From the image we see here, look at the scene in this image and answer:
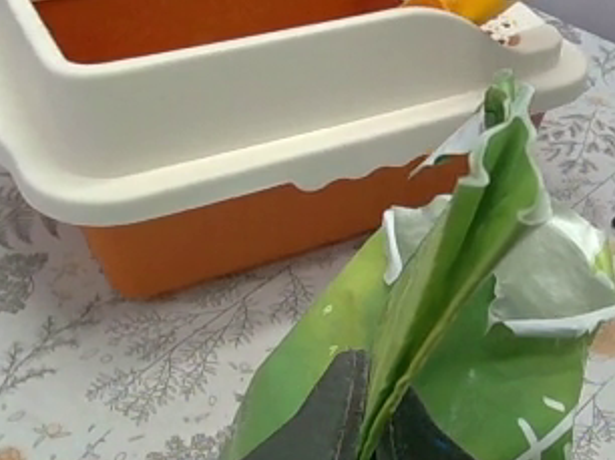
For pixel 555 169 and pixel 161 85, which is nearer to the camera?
pixel 161 85

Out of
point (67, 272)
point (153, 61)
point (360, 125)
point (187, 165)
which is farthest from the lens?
point (67, 272)

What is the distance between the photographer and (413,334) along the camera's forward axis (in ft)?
0.361

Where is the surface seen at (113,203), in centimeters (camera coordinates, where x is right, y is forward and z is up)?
(-9.7, 41.1, 1.3)

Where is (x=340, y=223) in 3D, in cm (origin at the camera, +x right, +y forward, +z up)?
(2.4, 54.9, 0.4)

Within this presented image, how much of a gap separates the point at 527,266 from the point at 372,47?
0.265 metres

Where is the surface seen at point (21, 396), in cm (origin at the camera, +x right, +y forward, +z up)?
(-16.2, 45.6, -9.5)

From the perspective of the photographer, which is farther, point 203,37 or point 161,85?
point 203,37

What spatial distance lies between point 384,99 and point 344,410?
1.300 ft

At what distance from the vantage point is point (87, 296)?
0.520 m

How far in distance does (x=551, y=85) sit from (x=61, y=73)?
31.3cm

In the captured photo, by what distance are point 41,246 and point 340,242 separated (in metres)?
0.206

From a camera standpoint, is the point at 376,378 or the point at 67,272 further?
the point at 67,272

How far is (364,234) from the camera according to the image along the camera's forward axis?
57.1 centimetres

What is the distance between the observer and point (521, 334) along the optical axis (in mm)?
213

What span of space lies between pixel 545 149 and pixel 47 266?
404 millimetres

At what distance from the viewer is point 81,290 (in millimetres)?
525

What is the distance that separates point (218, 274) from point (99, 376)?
0.103 meters

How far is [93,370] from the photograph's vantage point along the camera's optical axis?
471mm

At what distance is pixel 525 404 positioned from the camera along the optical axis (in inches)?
8.16

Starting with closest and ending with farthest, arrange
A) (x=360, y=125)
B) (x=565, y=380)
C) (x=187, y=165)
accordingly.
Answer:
(x=565, y=380) → (x=187, y=165) → (x=360, y=125)

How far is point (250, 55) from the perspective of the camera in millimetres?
435

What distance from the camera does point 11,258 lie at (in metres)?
0.549
